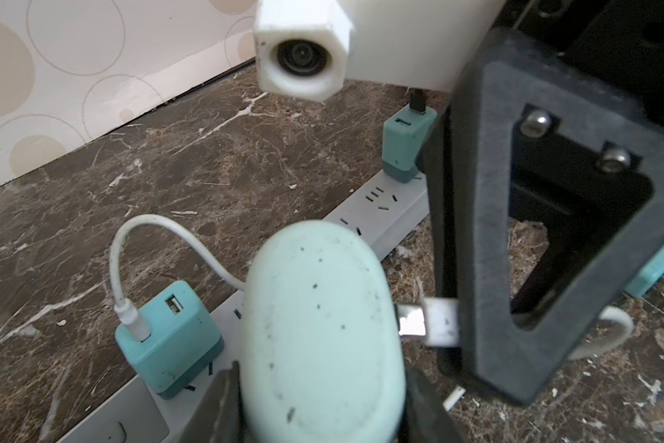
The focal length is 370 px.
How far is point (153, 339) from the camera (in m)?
0.178
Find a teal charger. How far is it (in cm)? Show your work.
Location: (181, 346)
Edge pixels: (144, 305), (198, 373)
Size in pixels = √((198 - 144)² + (373 - 305)²) = 87 px
Real size ≈ 4.7 cm
Depth = focal length × real size / size in pixels = 370 × 4.7 / 87 = 20.0 cm
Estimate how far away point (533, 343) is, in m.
0.088
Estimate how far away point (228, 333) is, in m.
0.225
